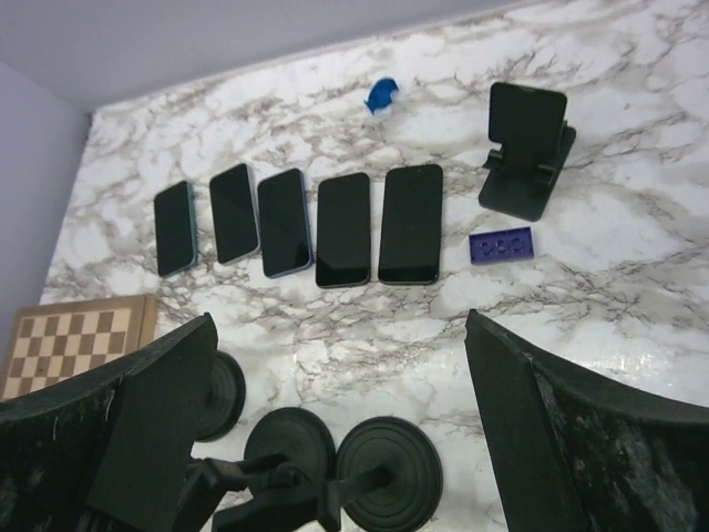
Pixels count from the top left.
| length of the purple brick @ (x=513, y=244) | 6.4 centimeters. |
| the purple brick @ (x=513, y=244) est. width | 3.2 centimeters. |
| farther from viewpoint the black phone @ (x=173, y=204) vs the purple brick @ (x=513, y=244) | The black phone. |
